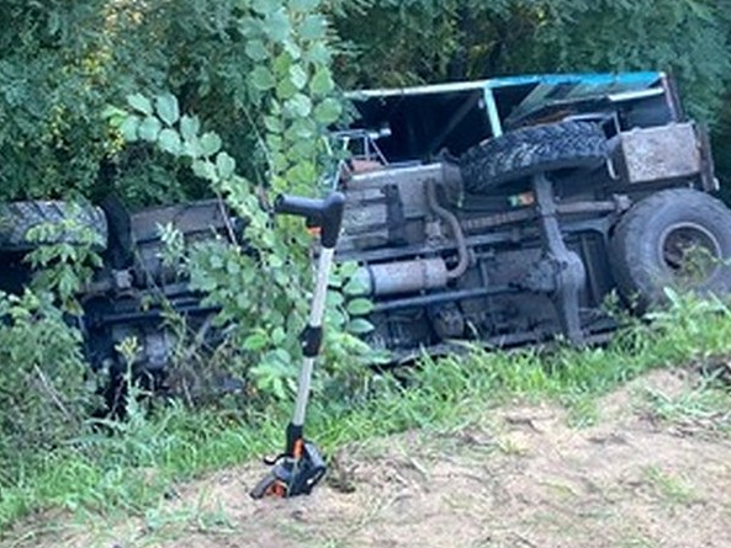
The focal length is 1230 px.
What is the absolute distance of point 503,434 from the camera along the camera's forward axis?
14.7 feet

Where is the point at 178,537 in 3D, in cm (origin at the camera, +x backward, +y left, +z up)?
(-371, 57, -81)

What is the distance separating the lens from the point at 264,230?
4997mm

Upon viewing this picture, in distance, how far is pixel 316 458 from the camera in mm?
3997

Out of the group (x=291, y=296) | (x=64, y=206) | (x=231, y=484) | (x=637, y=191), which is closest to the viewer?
(x=231, y=484)

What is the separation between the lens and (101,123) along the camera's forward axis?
7136mm

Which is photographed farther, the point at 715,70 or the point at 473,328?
the point at 715,70

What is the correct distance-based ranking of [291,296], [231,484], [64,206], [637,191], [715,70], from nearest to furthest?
[231,484], [291,296], [64,206], [637,191], [715,70]

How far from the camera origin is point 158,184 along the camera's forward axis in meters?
7.72

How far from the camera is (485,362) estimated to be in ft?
17.9

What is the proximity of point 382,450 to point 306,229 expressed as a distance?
3.77 feet

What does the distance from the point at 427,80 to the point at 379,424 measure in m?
6.45

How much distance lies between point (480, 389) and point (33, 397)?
1927 mm

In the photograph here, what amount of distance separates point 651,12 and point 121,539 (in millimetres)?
7819

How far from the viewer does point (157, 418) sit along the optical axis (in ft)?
17.0

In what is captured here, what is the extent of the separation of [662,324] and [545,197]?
7.61 ft

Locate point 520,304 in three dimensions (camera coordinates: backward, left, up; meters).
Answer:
(-8.14, -1.00, -0.20)

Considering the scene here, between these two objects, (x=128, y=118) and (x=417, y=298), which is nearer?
(x=128, y=118)

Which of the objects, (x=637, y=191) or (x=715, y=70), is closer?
(x=637, y=191)

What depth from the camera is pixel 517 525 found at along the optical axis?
12.3 ft

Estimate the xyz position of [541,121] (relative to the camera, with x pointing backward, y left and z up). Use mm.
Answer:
(-8887, -1235, 1083)

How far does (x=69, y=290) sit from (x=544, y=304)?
345 cm

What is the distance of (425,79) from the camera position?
10650 millimetres
